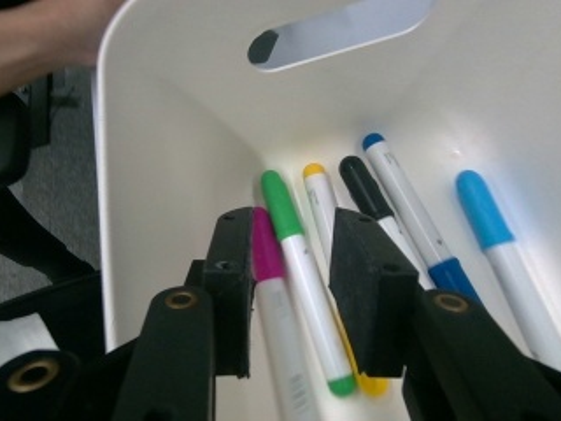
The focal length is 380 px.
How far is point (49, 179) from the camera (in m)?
1.13
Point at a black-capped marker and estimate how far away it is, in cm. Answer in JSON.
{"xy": [362, 199], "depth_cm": 22.6}
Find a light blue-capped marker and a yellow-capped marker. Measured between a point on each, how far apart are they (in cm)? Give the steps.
Light blue-capped marker: at (489, 218), depth ≈ 20.8 cm
Yellow-capped marker: at (318, 199), depth ≈ 23.7 cm
Offset across the image ≈ 9.1 cm
Depth offset = 23.7 - 20.8 = 2.9 cm
Distance = sqrt(offset across the image^2 + depth offset^2) = sqrt(9.1^2 + 2.9^2) = 9.6 cm
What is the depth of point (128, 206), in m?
0.12
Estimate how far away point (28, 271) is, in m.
1.03
